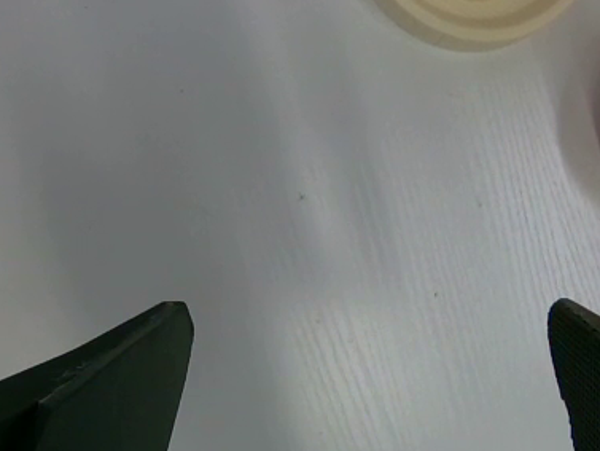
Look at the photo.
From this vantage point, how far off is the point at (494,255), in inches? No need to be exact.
~12 inches
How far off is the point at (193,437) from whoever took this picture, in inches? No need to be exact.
~11 inches
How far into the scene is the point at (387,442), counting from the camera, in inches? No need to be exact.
~12 inches
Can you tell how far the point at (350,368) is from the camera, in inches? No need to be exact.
~11 inches
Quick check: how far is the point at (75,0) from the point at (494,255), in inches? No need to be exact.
~9 inches
